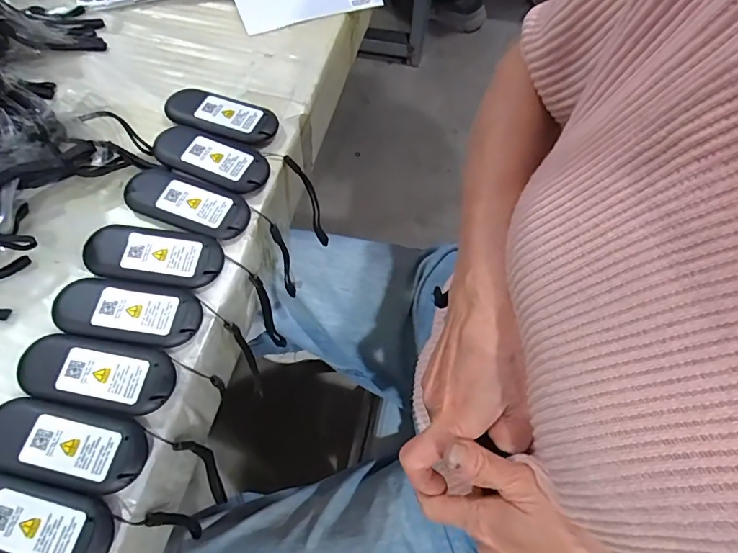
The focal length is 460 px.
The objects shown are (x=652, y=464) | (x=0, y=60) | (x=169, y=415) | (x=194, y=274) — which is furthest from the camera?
(x=0, y=60)

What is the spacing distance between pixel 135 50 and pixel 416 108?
94.7cm

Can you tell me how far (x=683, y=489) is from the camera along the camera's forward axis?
16.7cm

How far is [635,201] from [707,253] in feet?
0.12

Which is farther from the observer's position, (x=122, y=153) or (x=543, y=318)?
(x=122, y=153)

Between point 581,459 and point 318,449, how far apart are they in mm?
725

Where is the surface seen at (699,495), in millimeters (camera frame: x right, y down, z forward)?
(108, 72, 163)

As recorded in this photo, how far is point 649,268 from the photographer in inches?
7.50

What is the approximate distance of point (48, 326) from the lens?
0.877 ft

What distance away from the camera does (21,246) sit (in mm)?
272

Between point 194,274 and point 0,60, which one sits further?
point 0,60

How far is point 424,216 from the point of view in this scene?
3.692 feet

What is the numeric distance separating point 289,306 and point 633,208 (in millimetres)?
399

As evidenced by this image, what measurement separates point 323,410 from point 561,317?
71.7 cm

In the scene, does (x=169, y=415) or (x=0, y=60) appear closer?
(x=169, y=415)

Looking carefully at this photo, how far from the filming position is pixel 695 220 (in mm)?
181

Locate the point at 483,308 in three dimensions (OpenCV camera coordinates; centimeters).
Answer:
(6.8, 1.9, 28.4)

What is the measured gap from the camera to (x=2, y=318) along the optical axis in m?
0.27

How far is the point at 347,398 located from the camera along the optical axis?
0.90 m

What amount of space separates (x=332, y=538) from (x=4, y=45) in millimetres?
529

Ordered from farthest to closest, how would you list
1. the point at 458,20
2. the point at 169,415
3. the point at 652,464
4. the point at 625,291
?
the point at 458,20, the point at 169,415, the point at 625,291, the point at 652,464

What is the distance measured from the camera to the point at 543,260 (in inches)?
9.39

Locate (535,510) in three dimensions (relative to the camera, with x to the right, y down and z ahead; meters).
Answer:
(0.088, 0.125, 0.255)
